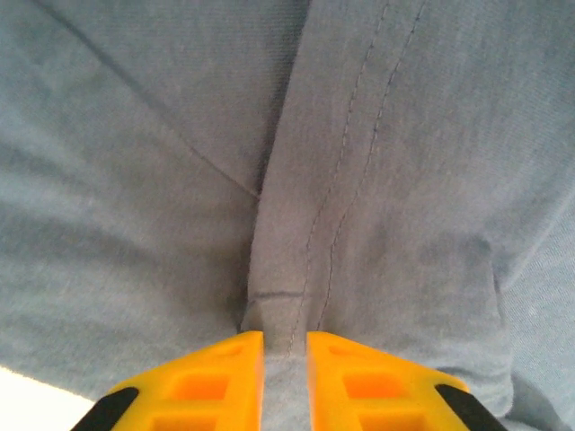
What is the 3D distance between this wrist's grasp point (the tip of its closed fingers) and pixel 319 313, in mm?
13

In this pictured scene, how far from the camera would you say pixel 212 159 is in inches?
3.07

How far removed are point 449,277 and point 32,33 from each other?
11.0 centimetres

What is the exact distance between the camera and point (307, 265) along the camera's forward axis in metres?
0.088

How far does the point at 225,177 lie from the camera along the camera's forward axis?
0.263 feet

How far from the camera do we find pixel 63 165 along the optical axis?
2.84 inches

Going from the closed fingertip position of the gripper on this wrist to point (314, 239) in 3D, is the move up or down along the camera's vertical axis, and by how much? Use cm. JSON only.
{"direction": "up", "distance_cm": 3.0}

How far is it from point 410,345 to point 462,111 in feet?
0.216

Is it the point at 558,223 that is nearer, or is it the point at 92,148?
the point at 92,148

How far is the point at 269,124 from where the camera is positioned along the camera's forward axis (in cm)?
7.7

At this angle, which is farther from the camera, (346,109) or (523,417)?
(523,417)

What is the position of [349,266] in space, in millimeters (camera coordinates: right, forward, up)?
(18, 92, -13)

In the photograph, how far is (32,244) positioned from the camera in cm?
7.8

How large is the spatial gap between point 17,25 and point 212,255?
2.30 inches

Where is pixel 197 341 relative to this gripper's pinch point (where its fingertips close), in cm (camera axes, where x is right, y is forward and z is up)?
(-2.3, 0.0, 0.2)

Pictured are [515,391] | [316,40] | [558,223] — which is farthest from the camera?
[515,391]

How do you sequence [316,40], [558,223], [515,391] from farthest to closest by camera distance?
[515,391] > [558,223] > [316,40]

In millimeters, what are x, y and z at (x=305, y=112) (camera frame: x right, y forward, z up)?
(5, 75, 22)

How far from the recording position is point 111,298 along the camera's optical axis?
0.085 meters

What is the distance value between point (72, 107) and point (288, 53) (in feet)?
0.145

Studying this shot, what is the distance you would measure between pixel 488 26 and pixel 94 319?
0.109 metres

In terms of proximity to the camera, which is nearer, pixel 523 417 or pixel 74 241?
pixel 74 241

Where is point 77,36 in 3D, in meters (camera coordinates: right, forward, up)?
(-0.038, 0.064, 0.033)

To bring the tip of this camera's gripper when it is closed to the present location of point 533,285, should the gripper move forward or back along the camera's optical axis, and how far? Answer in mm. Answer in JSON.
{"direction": "forward", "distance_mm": 21}

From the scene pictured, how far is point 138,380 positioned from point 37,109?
56mm

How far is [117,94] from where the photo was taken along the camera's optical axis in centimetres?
7.0

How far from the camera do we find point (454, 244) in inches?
3.77
